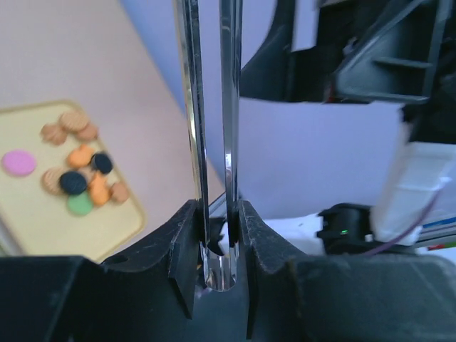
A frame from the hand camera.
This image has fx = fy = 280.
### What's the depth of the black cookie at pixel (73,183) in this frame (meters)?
0.487 meters, roughly.

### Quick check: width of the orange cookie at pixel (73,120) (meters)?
That'd be about 0.044 meters.

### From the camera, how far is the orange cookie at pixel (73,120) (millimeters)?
538 millimeters or so.

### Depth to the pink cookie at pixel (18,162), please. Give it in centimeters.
Estimated at 45.1 centimeters.

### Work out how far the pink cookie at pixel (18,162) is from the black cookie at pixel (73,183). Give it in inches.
My estimate is 3.5 inches.

